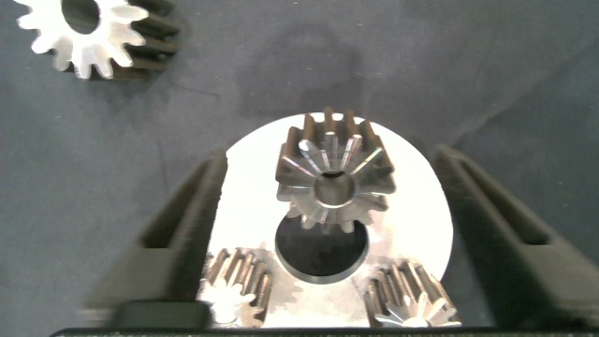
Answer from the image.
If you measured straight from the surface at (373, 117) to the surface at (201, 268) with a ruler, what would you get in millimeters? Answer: 105 millimetres
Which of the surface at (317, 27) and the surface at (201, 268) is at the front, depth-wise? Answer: the surface at (201, 268)
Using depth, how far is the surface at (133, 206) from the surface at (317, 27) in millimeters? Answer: 137 millimetres
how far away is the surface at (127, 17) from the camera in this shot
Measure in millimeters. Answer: 116 millimetres
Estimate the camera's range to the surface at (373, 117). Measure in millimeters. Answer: 151 millimetres
